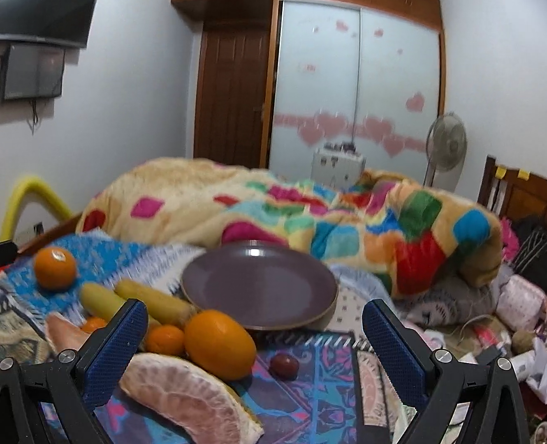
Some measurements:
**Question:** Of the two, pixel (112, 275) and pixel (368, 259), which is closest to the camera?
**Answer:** The closer one is pixel (112, 275).

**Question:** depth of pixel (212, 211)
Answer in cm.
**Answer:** Its depth is about 65.1 cm.

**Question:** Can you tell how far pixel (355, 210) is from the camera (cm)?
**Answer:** It's roughly 102.7 cm from the lens.

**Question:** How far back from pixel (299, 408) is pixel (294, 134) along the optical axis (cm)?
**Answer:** The gap is 189.5 cm.

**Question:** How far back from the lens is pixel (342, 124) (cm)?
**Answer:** Looks like 196.3 cm.

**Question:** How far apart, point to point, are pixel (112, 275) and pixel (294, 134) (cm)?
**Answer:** About 198.1 cm apart.

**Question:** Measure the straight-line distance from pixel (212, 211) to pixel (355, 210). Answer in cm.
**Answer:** My estimate is 62.9 cm.

